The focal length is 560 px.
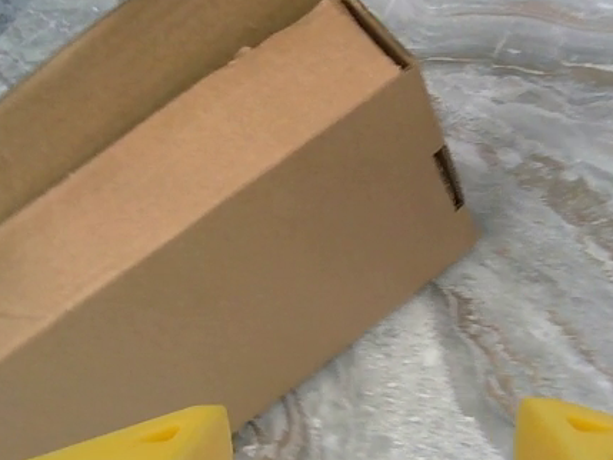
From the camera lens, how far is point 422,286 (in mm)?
329

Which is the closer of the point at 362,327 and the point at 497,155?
the point at 362,327

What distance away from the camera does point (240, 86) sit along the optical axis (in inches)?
7.87

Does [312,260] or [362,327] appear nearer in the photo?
[312,260]

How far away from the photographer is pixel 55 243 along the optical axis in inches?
8.06

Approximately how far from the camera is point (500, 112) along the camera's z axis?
36.2 cm

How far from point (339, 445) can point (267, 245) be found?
0.15m

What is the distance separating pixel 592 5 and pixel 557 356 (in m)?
0.25

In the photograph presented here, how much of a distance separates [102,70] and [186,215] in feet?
0.18

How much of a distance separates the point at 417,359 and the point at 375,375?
27mm

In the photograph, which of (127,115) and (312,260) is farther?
(312,260)

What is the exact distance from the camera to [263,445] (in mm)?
331

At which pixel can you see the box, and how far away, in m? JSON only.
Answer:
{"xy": [193, 259], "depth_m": 0.202}

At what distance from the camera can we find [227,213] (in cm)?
19.4

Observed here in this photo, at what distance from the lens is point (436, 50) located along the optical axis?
40.7cm

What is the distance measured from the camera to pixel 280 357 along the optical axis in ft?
0.94

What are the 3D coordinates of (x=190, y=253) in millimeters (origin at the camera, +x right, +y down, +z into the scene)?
(-40, 8, 199)

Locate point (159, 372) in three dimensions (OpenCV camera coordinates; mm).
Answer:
(-60, 58, 238)
